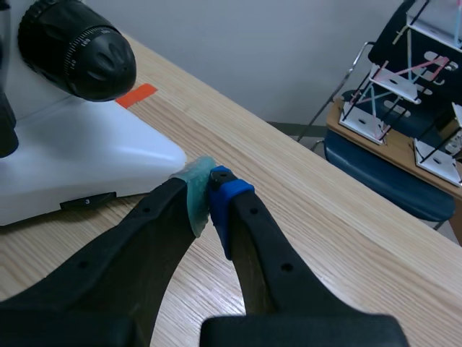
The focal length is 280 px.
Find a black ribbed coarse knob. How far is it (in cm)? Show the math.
Position in the image: (54, 40)
Edges: (53, 84), (102, 17)
Size in pixels = √((102 − 53)² + (84 − 17)²) = 83 px
Physical size ≈ 5.2 cm
Depth = focal length × physical size ÷ size in pixels = 280 × 5.2 ÷ 83 = 17.5 cm
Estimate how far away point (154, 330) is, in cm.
20.6
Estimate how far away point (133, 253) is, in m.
0.075
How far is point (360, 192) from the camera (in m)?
0.366
